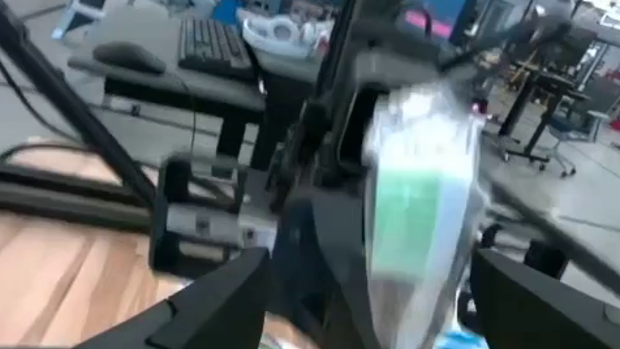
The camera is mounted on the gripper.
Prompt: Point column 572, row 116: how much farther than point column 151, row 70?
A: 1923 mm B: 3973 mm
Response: B

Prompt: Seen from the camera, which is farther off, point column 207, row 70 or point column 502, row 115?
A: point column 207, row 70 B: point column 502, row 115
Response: B

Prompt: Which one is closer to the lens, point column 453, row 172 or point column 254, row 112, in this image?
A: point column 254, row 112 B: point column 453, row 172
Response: B

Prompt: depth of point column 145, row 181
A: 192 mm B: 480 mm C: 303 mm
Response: B

